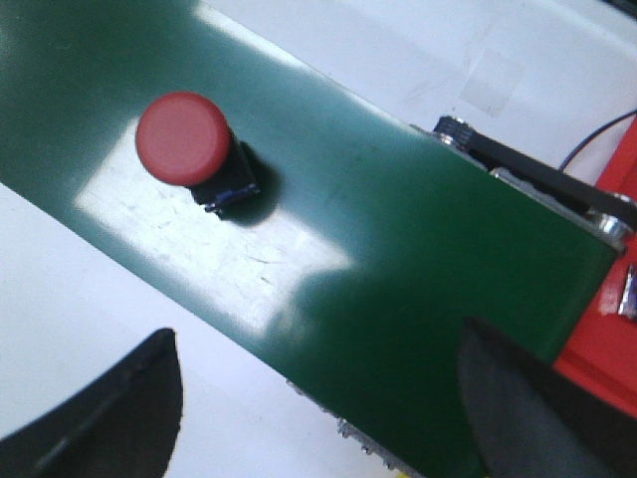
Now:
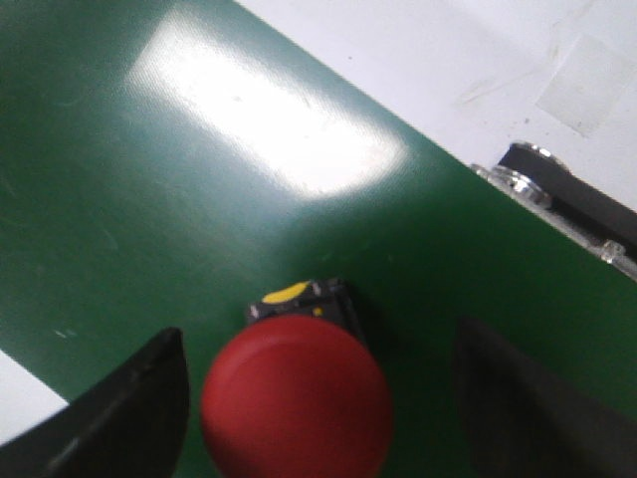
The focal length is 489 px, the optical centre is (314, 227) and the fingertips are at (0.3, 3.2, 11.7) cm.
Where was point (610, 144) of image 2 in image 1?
[512, 121]
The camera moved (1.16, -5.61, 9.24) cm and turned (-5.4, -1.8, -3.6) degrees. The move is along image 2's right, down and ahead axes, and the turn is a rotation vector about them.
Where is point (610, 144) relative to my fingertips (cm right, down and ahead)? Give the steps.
In image 1: (512, 121)
Lens distortion: small
With the camera's turn undone = (512, 121) rotated by (5.4, 1.8, 3.6) degrees = (543, 84)
Shift in x = 543 - 610 = -67 px
Pixels from centre = 543 - 314 = 229 px
Depth = (focal length · move right - pixels from centre · move ahead) / shift = (489 · 1.16 - 229 · 9.24) / (-67) = (567.24 - 2115.96) / (-67) = -1548.72 / (-67) = 23.1 cm
Right of the camera ≈ 13.8 cm
Down from the camera ≈ -3.9 cm
Offset = (right, down, depth) - fingertips = (13.8, -3.9, 23.1) - (0.3, 3.2, 11.7) = (13.5, -7.1, 11.4) cm
Would closing now pinch that exact spot? no
